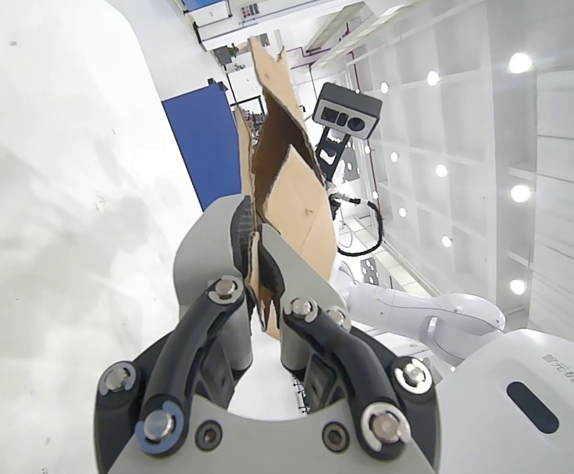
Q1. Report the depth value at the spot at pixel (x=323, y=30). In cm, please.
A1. 735.7 cm

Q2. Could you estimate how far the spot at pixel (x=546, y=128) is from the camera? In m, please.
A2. 4.015 m

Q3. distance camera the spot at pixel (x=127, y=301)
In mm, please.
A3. 325 mm

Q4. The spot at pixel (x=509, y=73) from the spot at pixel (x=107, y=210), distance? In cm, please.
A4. 575.0 cm

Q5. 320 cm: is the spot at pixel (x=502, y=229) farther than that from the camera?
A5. yes

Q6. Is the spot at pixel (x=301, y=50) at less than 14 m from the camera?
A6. yes

